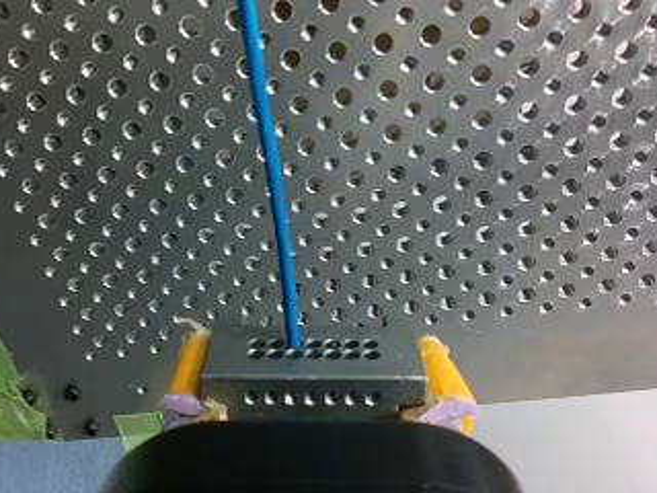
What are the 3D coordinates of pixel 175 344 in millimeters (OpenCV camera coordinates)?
(-89, 57, 355)

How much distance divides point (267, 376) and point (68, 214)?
0.240m

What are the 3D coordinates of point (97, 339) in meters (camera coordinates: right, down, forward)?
(-0.136, 0.055, 0.359)

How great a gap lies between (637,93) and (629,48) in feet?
0.065

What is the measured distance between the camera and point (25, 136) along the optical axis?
29.3cm

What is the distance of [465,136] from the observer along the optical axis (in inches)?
11.36

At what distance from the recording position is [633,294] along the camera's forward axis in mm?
330

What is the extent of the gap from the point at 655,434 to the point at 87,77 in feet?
1.356

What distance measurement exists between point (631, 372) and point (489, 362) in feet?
0.261

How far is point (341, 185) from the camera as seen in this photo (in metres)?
0.302

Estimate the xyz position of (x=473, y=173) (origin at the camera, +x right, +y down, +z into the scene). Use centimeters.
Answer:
(6.9, -3.5, 29.8)

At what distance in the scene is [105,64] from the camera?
10.83 inches

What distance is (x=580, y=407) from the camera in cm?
40.9

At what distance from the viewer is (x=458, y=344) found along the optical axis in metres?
0.350

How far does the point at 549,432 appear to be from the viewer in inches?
17.00

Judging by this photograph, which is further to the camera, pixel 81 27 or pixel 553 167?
pixel 553 167

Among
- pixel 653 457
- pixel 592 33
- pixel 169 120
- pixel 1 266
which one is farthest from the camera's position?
pixel 653 457

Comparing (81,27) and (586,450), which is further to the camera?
(586,450)

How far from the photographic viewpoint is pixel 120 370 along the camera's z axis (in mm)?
367

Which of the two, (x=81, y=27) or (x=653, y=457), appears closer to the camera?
(x=81, y=27)

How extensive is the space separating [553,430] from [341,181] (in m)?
0.253

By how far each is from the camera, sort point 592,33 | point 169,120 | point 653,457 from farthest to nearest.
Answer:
point 653,457 > point 169,120 > point 592,33

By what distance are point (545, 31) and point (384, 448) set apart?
23.3cm
